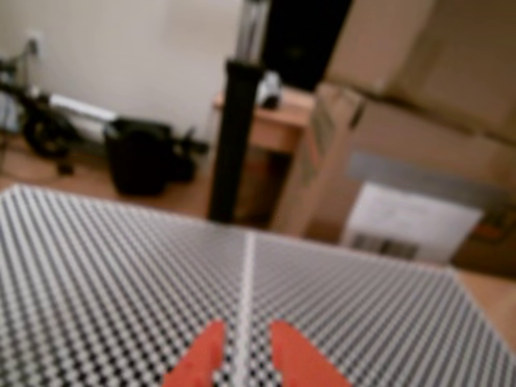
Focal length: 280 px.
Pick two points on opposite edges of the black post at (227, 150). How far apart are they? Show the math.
True size ≈ 16.9 cm
Opposite edges: (214, 220), (245, 63)
Size in the image = √((245 − 214)² + (220 − 63)²) = 160 px
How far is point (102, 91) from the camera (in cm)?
135.8
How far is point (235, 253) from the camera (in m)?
0.287
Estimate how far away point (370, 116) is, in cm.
42.0
